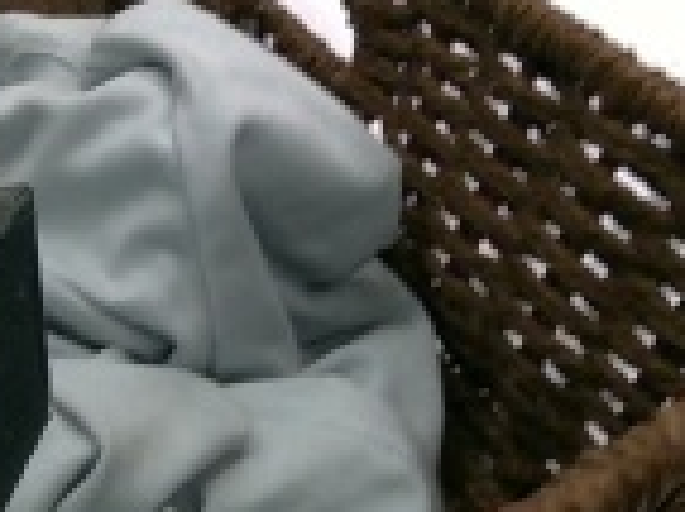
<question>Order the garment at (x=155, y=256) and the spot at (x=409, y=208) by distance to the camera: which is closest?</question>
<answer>The garment at (x=155, y=256)</answer>
